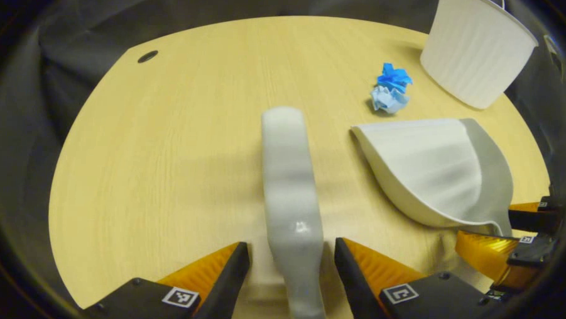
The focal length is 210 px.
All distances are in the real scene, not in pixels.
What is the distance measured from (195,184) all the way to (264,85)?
179 mm

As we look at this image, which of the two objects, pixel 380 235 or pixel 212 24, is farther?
pixel 212 24

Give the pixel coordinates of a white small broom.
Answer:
[288, 175]

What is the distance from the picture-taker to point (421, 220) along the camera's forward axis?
0.516 feet

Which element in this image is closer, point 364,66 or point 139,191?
point 139,191

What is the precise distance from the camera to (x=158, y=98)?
10.41 inches

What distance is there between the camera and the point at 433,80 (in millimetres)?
290

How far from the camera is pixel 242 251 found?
0.442 ft

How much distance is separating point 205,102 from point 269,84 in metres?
0.10

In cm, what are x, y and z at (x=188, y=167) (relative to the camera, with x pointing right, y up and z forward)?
(-10.4, -1.1, 20.5)

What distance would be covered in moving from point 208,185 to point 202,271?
0.11 m

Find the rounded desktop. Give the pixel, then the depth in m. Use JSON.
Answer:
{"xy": [169, 163], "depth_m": 0.207}

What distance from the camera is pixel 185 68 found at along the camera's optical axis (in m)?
0.30

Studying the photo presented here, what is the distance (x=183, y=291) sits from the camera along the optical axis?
0.07 metres

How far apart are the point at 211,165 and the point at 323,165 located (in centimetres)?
11.8

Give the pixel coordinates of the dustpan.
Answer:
(432, 170)

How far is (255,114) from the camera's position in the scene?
241mm

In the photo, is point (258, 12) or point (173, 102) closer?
point (173, 102)

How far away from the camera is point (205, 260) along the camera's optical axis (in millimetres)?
110

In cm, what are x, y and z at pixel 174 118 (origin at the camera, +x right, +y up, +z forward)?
(-14.8, 6.2, 24.1)
